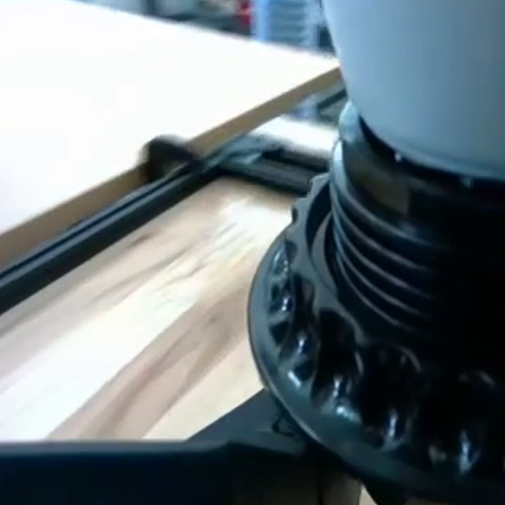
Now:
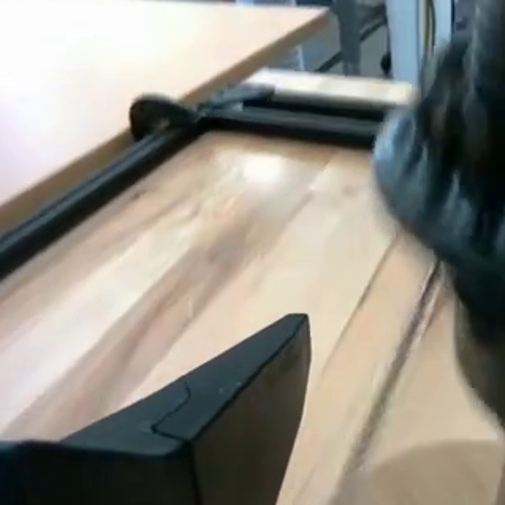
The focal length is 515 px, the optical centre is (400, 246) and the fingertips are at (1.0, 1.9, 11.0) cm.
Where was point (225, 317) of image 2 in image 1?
[214, 392]
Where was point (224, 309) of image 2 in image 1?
[215, 382]
